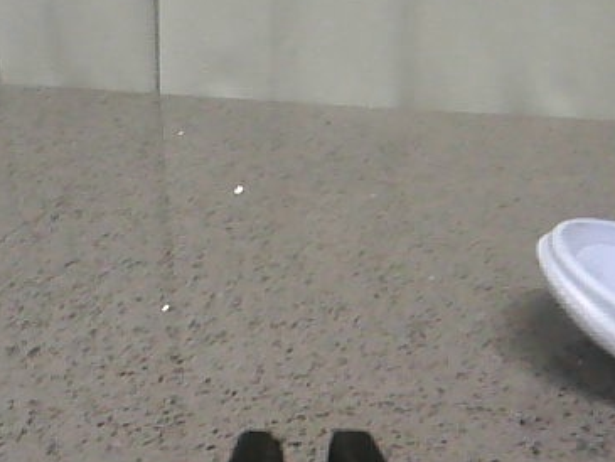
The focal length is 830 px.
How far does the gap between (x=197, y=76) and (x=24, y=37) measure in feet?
0.424

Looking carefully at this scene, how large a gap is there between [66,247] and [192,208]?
7.2cm

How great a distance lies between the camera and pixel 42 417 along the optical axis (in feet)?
0.849

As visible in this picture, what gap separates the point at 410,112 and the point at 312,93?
0.242ft

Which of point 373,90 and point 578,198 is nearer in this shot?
point 578,198

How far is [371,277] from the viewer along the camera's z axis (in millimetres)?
358

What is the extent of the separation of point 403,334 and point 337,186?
161mm

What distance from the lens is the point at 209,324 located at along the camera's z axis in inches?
12.41

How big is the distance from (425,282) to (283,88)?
301mm

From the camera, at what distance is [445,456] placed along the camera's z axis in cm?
24.9

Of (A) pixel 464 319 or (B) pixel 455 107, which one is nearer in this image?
(A) pixel 464 319

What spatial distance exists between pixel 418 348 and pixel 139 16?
0.395 m

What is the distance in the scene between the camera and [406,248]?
1.272ft

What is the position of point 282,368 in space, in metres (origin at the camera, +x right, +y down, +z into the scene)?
(-0.009, 0.048, 0.290)

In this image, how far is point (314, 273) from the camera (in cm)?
35.9

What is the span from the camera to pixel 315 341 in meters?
0.307

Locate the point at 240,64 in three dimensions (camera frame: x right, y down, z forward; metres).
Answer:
(-0.049, -0.122, 0.614)

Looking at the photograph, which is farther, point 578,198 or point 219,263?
point 578,198

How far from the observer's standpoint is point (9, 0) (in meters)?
0.607

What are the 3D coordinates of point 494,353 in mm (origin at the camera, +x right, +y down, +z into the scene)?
(69, 45, 305)

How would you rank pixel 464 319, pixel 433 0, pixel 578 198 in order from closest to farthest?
1. pixel 464 319
2. pixel 578 198
3. pixel 433 0

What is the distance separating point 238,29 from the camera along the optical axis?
0.603m

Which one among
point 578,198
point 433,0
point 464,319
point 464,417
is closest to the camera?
point 464,417
